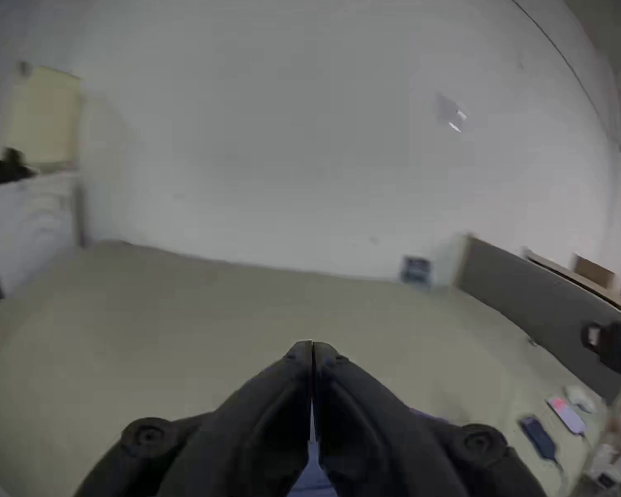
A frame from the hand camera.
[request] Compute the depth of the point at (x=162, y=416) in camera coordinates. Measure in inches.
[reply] ~11.2 inches.
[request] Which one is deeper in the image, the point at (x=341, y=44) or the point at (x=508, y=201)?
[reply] The point at (x=508, y=201).
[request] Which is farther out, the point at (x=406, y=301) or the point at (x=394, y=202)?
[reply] The point at (x=394, y=202).
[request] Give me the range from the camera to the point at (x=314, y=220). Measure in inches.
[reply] ~42.3 inches.
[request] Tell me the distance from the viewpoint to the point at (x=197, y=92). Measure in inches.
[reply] ~31.8 inches.
